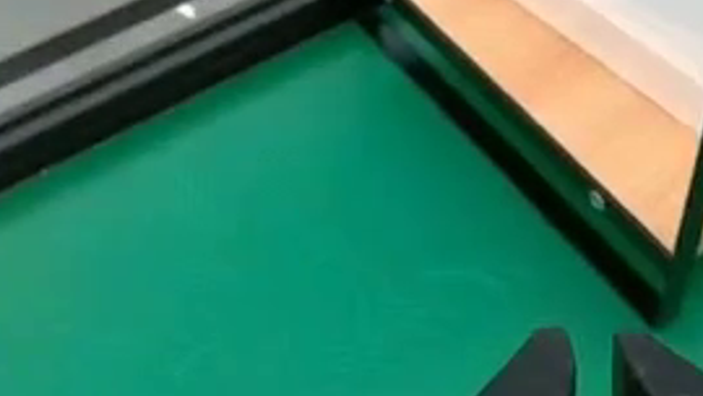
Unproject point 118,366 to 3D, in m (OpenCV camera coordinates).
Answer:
(-0.081, 0.060, 0.318)

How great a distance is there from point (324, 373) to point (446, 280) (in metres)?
0.056

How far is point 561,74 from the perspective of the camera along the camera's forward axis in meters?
0.299

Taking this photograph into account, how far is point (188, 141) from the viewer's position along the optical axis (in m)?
0.376

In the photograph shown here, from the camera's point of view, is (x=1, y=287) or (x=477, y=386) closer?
(x=477, y=386)

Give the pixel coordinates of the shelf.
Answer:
[535, 69]

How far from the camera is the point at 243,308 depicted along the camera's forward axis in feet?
1.058

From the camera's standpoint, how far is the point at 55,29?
1.846 metres

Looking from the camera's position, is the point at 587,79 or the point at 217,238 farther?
the point at 217,238

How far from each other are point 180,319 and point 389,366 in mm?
80

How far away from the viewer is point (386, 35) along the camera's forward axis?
39.2cm

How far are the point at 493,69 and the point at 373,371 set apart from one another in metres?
0.117

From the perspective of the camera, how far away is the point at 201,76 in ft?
1.272

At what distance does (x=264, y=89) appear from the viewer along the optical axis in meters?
0.387

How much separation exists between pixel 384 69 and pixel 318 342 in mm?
135

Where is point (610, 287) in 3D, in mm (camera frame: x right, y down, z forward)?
(96, 33, 301)

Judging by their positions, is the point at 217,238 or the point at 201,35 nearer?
the point at 217,238

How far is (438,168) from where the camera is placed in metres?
0.346
